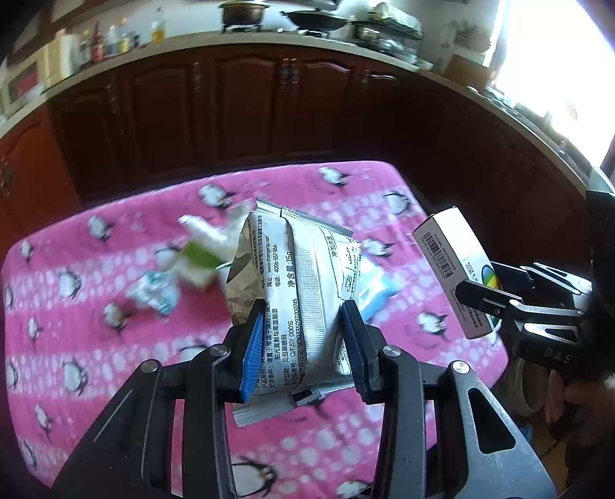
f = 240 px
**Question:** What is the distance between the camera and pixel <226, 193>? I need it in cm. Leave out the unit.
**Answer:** 32.4

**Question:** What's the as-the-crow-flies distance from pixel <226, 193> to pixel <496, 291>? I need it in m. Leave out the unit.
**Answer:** 0.335

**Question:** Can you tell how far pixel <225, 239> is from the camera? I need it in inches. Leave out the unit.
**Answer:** 10.0

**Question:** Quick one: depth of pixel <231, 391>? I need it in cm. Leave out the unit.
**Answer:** 6.3

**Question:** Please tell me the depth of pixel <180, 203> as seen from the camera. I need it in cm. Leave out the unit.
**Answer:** 29.9

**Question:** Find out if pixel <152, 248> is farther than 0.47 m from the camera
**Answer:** No.

